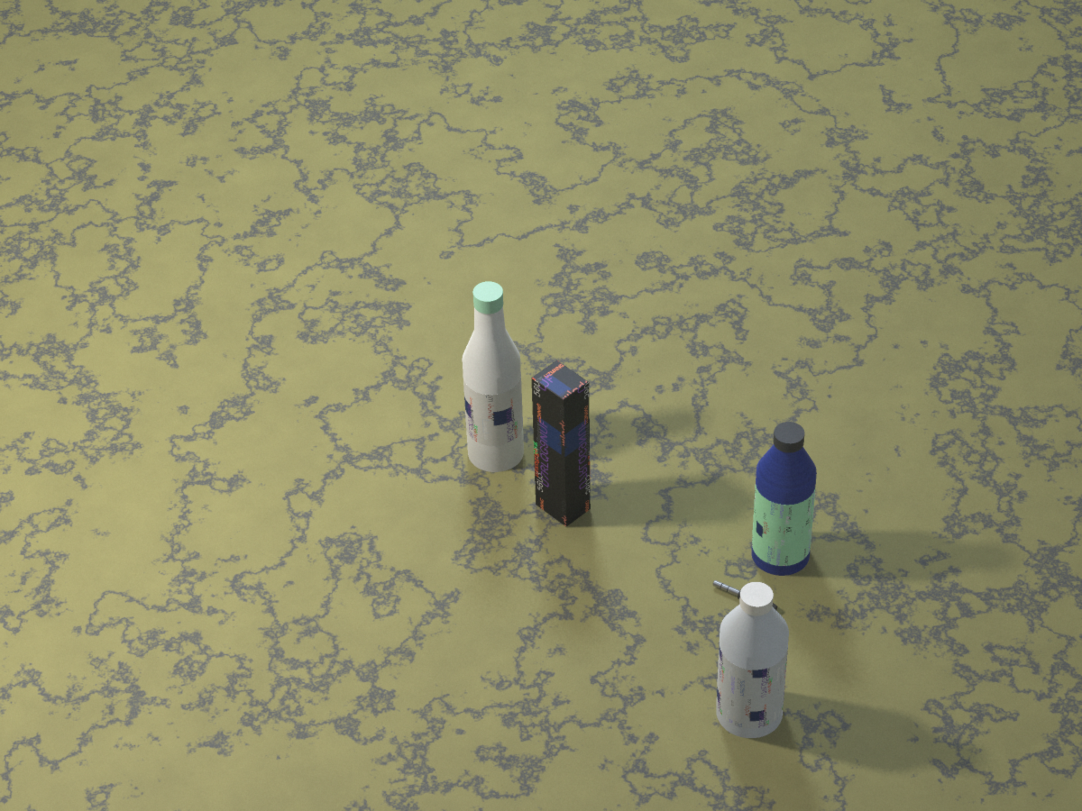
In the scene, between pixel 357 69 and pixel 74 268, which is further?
pixel 357 69

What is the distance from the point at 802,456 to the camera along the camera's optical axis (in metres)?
2.368

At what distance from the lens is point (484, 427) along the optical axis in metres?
2.526

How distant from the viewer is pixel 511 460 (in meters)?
2.567

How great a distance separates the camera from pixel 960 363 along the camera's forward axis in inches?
105.30

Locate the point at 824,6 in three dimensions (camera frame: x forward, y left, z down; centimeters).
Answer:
(315.6, -36.9, -52.0)

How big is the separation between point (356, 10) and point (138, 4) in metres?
0.290

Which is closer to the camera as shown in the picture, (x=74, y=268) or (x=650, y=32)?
(x=74, y=268)

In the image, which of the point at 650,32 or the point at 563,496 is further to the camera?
the point at 650,32

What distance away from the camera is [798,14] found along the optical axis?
3.144 metres

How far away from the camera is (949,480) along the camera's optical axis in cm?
254.9

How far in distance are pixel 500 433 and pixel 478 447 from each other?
0.115ft

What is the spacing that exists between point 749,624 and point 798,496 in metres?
0.203

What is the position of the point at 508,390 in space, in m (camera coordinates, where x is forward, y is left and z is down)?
(2.495, 0.033, -0.015)

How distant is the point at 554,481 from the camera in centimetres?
248.0

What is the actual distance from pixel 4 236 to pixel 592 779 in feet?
3.455

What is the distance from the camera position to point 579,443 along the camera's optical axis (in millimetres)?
2446
